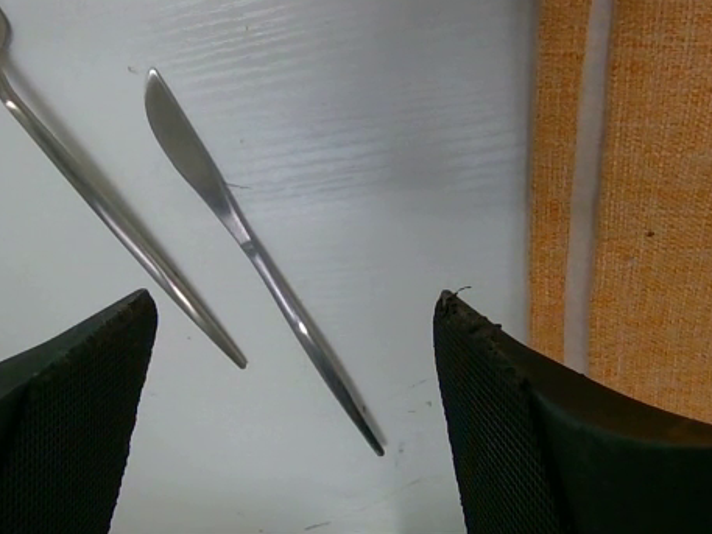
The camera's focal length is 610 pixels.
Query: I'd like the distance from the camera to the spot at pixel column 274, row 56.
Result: Approximately 20.1 centimetres.
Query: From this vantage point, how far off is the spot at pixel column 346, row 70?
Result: 20.3 centimetres, roughly.
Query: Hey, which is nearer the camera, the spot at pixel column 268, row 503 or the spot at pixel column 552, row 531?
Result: The spot at pixel column 552, row 531 is nearer.
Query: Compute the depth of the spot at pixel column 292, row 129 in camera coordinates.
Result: The spot at pixel column 292, row 129 sits about 21.7 centimetres away.
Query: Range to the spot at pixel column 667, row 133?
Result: Around 19.6 centimetres.
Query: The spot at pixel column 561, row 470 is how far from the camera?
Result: It's roughly 7.6 centimetres from the lens.
